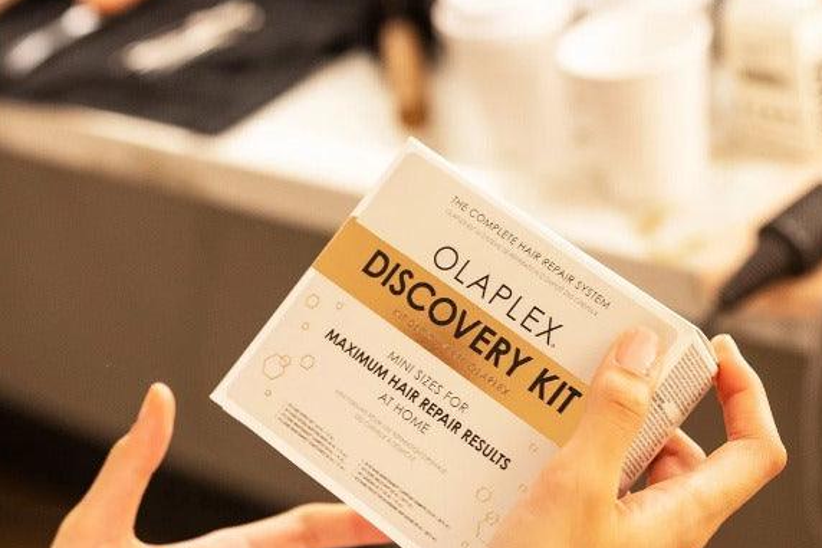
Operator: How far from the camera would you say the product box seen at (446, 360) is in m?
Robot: 0.904 m from the camera.
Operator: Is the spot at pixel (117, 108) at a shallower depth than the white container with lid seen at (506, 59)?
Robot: no
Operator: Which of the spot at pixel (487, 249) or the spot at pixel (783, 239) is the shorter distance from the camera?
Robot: The spot at pixel (487, 249).
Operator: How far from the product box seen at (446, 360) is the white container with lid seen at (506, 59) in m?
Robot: Around 0.352 m.
